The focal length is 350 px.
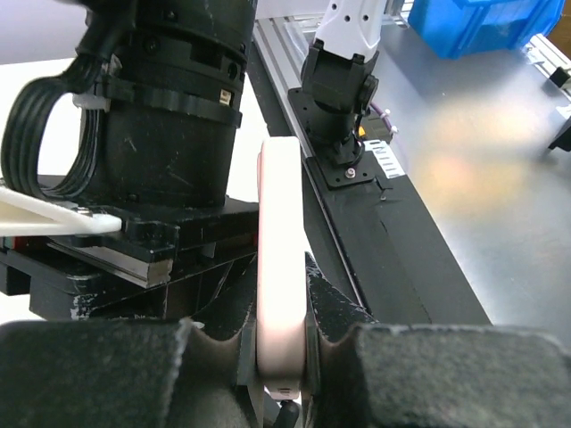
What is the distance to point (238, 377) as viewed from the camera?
0.195 feet

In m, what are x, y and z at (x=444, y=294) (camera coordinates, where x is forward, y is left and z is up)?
(0.403, -0.182, -0.087)

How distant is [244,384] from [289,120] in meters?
0.497

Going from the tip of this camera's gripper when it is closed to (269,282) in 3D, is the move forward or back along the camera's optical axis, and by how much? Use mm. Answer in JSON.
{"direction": "back", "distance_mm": 58}

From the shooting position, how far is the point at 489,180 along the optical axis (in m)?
0.506

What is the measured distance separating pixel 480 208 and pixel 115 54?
48.9 centimetres

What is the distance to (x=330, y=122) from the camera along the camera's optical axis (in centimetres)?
46.1

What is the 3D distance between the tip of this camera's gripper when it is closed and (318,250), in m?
0.281

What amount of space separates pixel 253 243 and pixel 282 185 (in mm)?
52

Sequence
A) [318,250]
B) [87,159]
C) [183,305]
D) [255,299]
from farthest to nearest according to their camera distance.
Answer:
1. [318,250]
2. [183,305]
3. [87,159]
4. [255,299]

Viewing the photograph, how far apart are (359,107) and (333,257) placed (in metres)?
0.186

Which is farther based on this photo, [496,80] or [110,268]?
[496,80]

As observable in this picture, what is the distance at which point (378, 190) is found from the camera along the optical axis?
18.60 inches

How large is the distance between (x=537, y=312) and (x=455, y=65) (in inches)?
18.25

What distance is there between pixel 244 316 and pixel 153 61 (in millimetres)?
83

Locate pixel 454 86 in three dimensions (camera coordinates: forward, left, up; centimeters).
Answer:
(61.2, -29.5, 23.4)

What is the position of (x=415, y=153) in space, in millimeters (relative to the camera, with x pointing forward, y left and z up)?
(519, -190, 98)

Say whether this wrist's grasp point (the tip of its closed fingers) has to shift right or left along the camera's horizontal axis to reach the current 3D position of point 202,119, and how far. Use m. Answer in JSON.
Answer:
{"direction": "left", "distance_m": 0.026}

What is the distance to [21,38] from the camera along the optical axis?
567 millimetres

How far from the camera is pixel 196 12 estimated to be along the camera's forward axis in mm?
106

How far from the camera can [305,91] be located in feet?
1.384

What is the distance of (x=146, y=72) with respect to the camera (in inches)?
4.30

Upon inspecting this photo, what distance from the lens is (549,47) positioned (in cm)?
71.3

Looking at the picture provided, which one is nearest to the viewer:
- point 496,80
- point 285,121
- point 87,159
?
point 87,159

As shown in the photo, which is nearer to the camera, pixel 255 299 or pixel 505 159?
pixel 255 299

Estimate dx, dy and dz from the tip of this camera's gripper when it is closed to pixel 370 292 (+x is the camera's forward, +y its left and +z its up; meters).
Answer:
(0.248, -0.096, -0.066)

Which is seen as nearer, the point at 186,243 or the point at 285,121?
the point at 186,243
